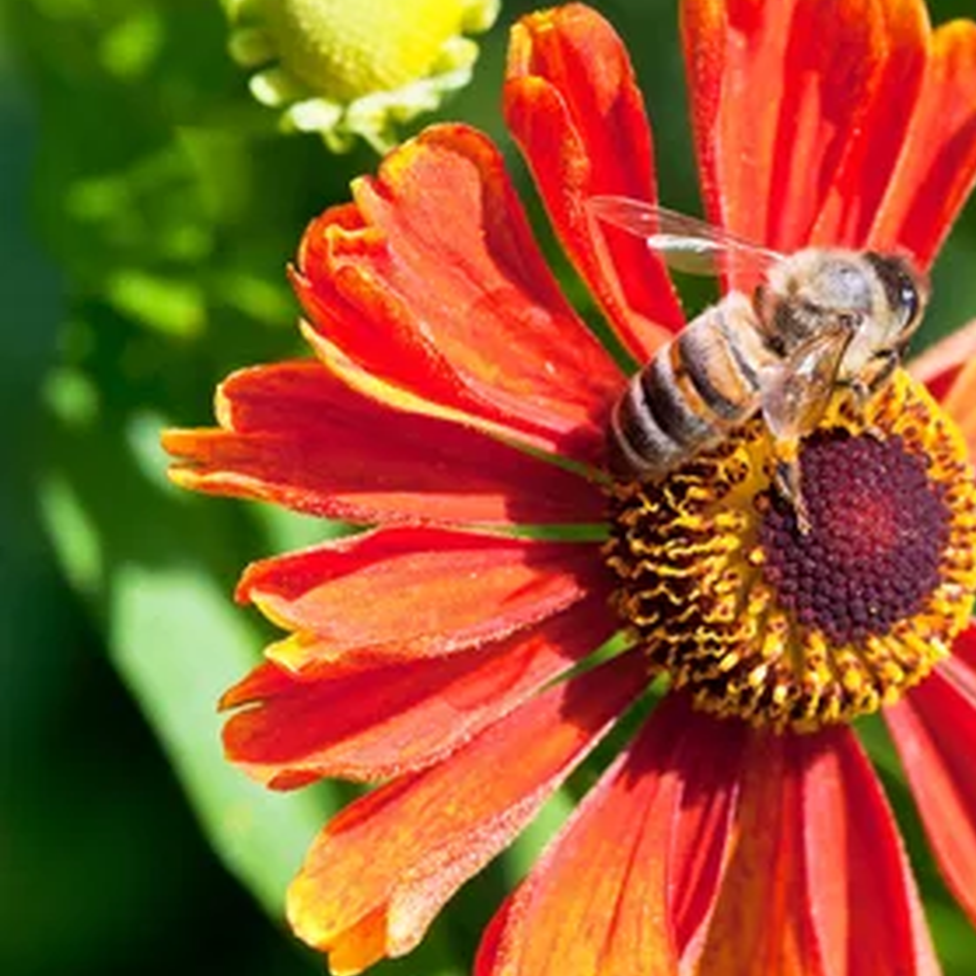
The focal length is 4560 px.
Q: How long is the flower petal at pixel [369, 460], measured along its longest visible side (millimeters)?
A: 17 millimeters or so.
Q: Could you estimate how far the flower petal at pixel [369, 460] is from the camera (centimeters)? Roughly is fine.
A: Depth: 18 centimeters.
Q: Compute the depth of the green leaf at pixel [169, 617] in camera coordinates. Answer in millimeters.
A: Close to 188 millimeters.
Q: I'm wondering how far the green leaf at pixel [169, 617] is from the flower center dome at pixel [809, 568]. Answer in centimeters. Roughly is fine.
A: Around 3 centimeters, point to point.
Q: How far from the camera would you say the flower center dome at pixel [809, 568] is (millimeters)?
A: The camera is 183 millimeters from the flower center dome at pixel [809, 568].
